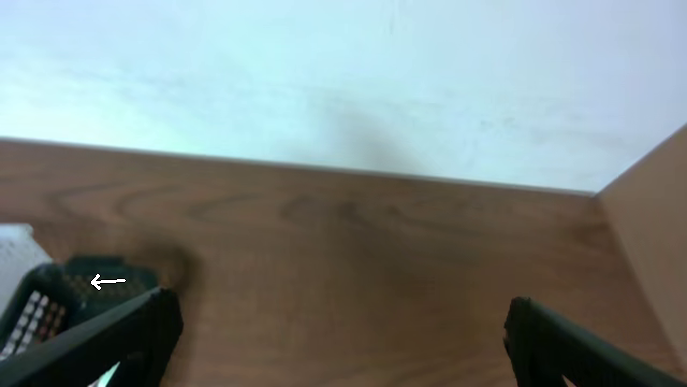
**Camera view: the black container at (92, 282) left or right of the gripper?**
Left.

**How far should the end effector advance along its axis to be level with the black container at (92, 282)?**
Around 23.5 cm.

